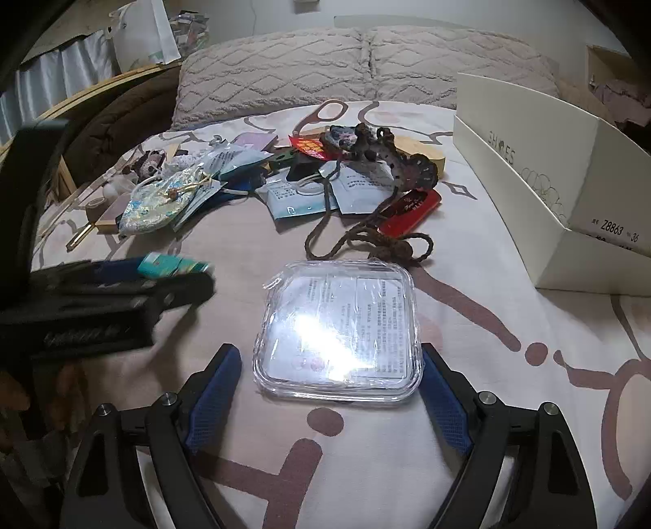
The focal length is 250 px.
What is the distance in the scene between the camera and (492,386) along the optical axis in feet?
0.273

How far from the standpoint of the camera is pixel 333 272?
13.4 centimetres

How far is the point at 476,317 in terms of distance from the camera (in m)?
0.109

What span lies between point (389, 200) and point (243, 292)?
0.404ft

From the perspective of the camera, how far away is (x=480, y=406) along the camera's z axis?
6.4cm

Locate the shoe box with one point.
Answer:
(578, 195)

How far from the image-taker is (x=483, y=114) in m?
0.186

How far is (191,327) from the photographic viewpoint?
12.4cm

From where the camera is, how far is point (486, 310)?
0.111 m

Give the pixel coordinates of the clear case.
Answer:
(340,332)

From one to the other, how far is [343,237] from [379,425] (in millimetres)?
113

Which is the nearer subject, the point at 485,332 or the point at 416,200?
the point at 485,332

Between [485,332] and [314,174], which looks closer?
[485,332]

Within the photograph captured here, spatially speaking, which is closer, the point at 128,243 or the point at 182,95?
the point at 128,243

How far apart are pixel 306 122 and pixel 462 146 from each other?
8.24 inches

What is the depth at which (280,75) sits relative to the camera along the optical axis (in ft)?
1.752

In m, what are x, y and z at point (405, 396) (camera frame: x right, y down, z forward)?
(0.030, 0.045, 0.089)

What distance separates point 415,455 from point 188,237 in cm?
21.5

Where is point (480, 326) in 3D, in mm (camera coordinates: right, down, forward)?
(74, 22, 105)
